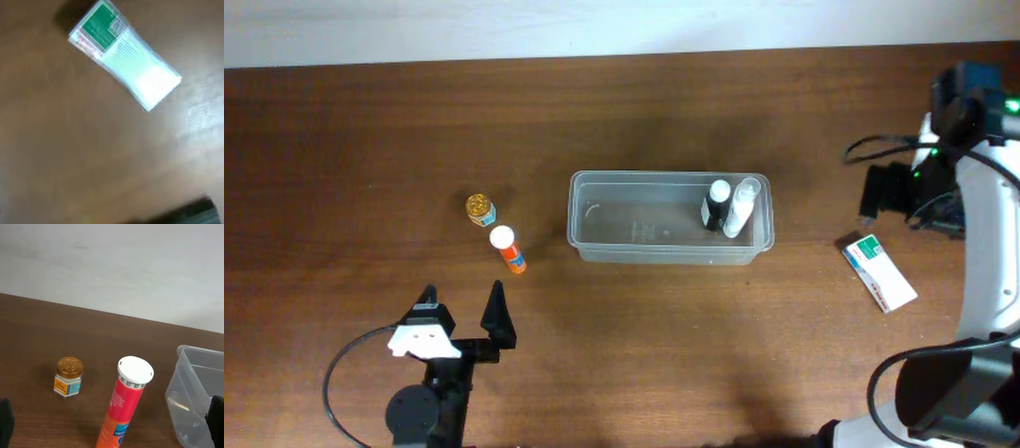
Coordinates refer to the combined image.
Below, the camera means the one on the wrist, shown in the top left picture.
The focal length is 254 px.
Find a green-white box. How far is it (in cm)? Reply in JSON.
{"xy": [125, 53], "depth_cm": 25.7}
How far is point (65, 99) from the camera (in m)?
0.297
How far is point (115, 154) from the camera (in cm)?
33.4
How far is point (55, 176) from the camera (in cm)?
33.3
